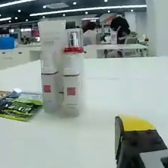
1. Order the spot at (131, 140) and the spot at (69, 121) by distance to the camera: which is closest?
spot at (131, 140)
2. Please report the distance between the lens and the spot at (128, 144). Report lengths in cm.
8.9
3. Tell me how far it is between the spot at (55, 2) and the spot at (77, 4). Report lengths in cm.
71.0
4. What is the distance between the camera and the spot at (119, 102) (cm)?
38.2
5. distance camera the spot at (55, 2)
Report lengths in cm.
451.9
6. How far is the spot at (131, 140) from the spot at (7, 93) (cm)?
41.4
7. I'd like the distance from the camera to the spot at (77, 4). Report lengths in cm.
458.7
